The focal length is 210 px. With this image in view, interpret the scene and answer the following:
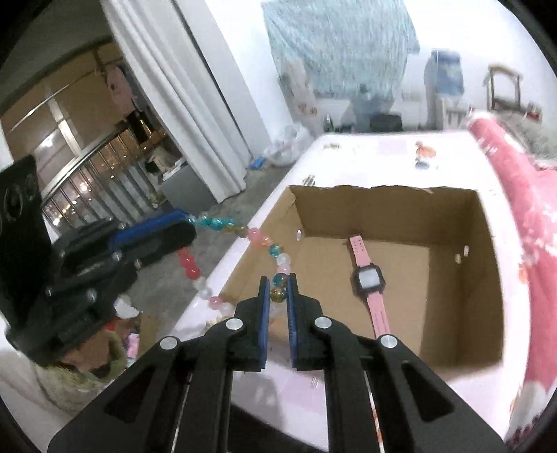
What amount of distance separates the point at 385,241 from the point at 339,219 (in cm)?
9.0

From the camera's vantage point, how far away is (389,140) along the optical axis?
0.560 metres

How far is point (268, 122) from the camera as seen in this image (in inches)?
65.12

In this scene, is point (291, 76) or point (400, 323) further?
point (291, 76)

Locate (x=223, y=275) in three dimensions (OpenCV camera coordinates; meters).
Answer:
(-0.107, 0.091, 0.417)

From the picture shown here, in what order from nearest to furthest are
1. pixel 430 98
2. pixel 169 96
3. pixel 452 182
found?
1. pixel 452 182
2. pixel 169 96
3. pixel 430 98

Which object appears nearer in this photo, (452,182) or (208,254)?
(452,182)

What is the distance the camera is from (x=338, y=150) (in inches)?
23.94

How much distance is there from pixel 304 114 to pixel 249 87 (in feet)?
1.915

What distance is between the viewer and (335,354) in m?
0.061

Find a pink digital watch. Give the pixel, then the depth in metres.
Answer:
(369, 279), 0.281 metres

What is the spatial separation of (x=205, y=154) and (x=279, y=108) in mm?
882

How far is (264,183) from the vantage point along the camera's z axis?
158.4 cm

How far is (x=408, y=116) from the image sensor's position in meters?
1.452

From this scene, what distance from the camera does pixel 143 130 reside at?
5.699ft

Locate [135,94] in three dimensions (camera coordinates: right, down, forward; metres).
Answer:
(-1.283, -1.240, 1.346)

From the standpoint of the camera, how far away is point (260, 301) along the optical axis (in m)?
0.097

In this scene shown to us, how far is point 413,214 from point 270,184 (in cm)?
133.9
